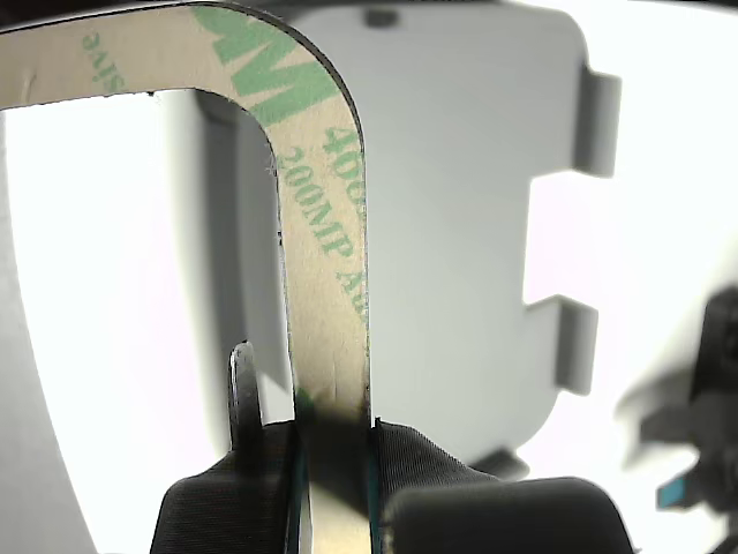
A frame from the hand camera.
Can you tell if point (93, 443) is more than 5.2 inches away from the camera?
Yes.
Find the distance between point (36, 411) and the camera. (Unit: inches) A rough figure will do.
Roughly 12 inches.
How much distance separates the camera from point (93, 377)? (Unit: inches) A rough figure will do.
I'd estimate 12 inches.
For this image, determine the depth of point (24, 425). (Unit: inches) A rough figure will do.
12 inches, roughly.
